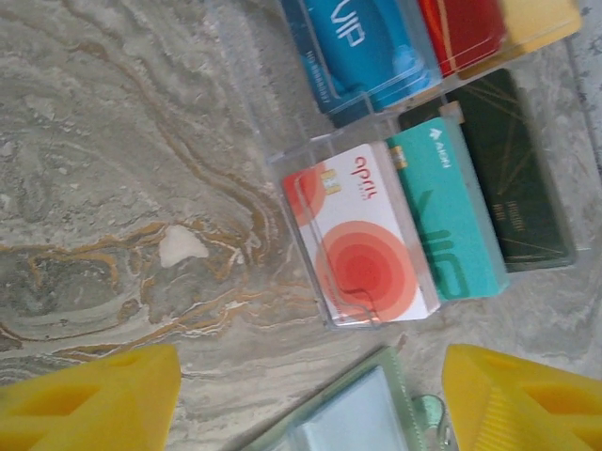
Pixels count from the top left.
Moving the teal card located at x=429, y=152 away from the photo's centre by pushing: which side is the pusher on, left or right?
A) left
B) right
A)
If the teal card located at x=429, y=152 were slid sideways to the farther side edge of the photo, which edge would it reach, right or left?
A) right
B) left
B)
